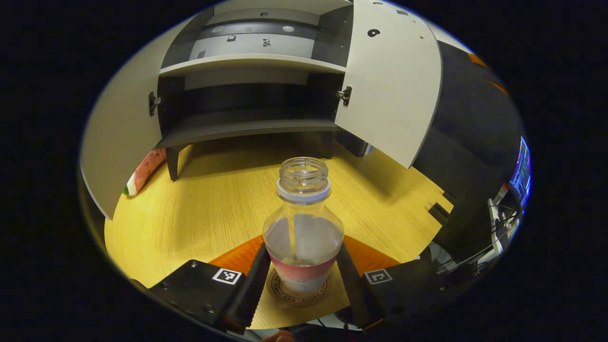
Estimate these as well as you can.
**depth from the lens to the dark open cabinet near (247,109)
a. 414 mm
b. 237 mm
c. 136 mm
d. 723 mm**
a

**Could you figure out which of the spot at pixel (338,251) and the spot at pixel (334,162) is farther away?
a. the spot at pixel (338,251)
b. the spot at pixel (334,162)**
b

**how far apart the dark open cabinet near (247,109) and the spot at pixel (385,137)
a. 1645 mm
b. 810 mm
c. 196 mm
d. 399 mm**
d

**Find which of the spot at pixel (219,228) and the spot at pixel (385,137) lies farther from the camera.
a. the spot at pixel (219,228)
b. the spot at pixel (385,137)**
b

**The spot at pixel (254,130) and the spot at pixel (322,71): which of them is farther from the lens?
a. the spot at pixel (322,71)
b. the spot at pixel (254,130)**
a

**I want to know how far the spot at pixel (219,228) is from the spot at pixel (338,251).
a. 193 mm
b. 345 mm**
a

